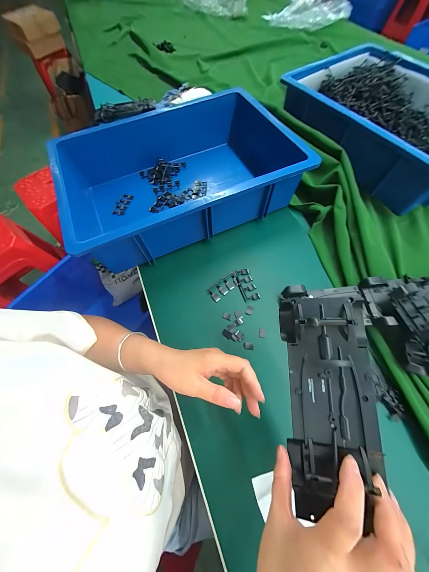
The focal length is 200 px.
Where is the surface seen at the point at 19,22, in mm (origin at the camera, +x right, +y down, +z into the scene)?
(-1286, -1742, 1313)

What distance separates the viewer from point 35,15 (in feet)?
4.111

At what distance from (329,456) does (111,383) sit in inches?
8.95

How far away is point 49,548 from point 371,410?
0.837 ft

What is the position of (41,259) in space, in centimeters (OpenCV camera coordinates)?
(-74.4, -11.4, 85.4)

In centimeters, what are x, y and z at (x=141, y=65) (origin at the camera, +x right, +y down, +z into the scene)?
(-28.5, -86.0, 77.6)

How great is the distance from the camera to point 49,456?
15.4 centimetres

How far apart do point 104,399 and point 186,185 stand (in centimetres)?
45.9

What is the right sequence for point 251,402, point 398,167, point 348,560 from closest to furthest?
point 348,560 < point 251,402 < point 398,167

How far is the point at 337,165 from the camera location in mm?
416

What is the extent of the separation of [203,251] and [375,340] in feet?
1.091

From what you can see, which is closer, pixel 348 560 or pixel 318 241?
pixel 348 560

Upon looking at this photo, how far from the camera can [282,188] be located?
15.50 inches

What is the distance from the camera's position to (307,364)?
18.7 cm

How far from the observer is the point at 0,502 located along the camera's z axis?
12.8 cm

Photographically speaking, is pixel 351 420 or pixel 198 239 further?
pixel 198 239

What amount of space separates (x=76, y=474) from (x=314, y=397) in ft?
0.687

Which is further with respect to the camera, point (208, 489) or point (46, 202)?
point (46, 202)

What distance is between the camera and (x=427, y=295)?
1.003 feet

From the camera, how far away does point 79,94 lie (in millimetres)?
1237

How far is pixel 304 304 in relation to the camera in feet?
0.649

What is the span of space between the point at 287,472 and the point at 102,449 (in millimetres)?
170

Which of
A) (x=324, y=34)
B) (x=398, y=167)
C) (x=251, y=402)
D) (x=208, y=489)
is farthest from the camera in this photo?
(x=324, y=34)
